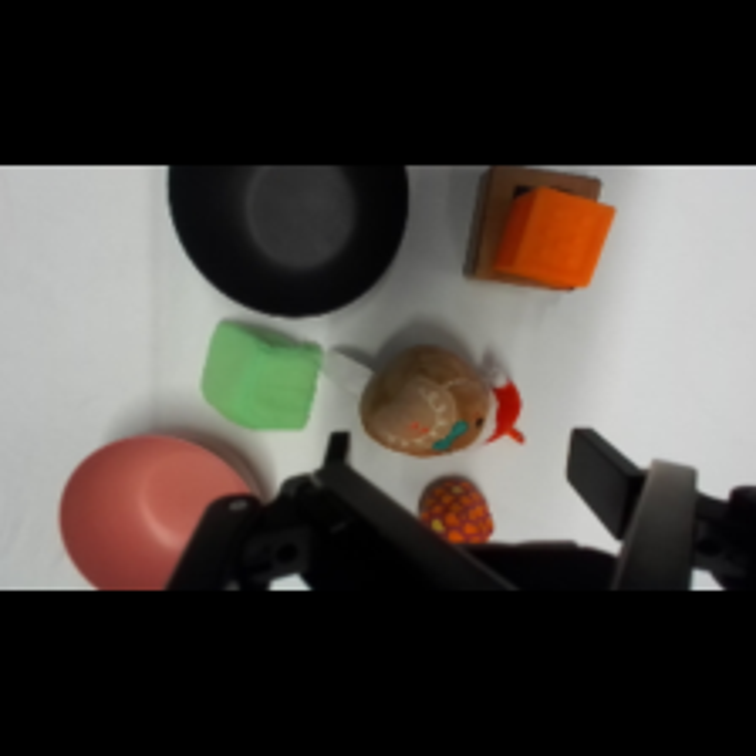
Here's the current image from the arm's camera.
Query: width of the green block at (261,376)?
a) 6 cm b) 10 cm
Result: b
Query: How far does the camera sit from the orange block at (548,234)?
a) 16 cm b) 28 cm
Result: b
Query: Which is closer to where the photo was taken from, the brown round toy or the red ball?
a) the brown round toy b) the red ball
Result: a
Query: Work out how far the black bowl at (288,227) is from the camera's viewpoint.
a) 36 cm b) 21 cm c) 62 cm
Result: a
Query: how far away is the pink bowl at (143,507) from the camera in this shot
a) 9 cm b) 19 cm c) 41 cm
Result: c
